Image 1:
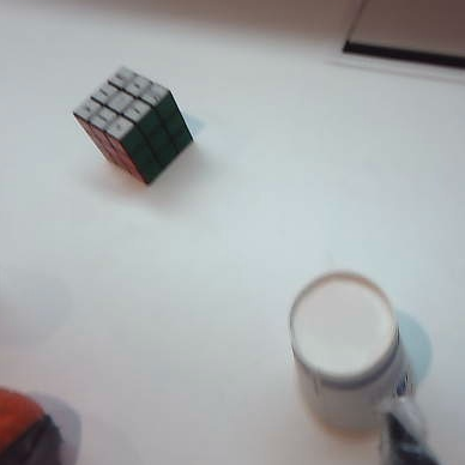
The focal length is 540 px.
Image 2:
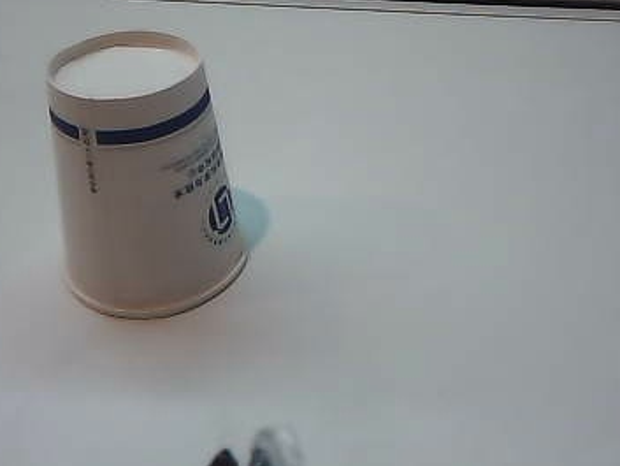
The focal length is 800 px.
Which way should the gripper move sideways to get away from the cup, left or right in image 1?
Left.
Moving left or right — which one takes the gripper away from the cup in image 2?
Right.
